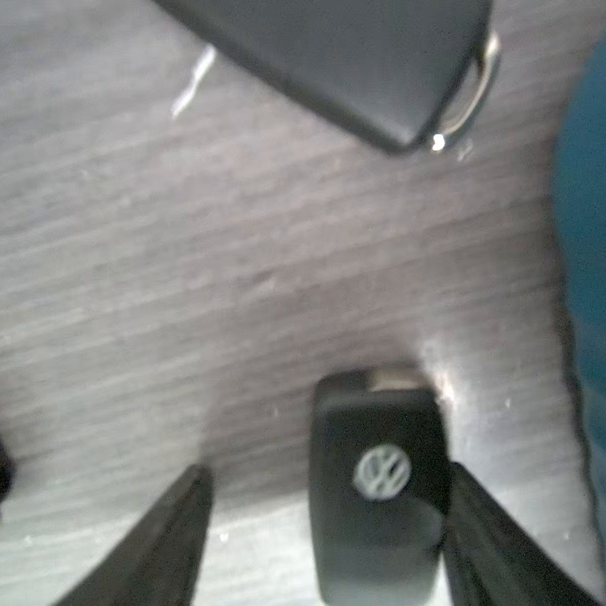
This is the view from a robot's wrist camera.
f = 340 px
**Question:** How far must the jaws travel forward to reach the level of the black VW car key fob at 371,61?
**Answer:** Roughly 7 millimetres ahead of the tips.

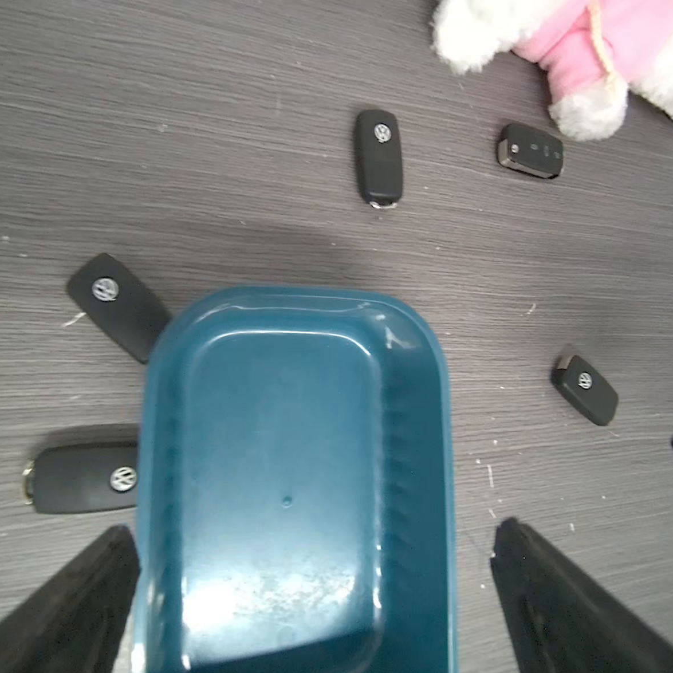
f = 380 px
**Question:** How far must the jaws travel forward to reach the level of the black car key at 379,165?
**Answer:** Roughly 246 millimetres ahead of the tips.

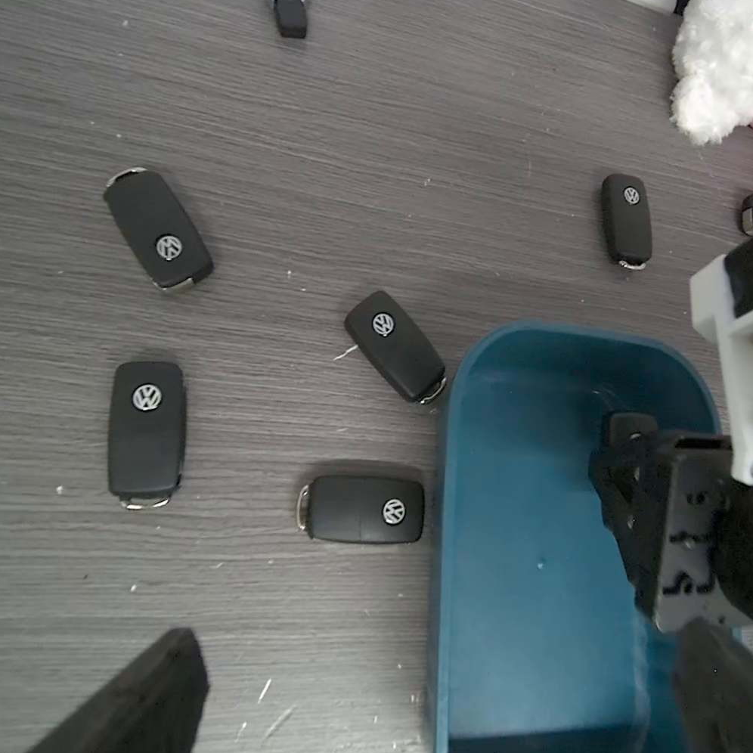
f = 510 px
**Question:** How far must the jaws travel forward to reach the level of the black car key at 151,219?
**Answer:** Roughly 224 millimetres ahead of the tips.

